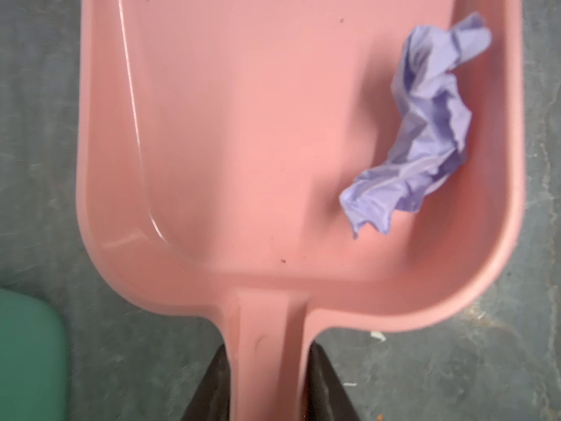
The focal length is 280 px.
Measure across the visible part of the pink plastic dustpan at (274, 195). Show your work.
True size ≈ 13.7 cm
Endpoints: (77, 195), (523, 195)
Apparent size = 523 − 77 = 446 px
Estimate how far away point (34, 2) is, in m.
0.28
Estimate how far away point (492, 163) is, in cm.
8.1
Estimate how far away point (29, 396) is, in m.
0.21
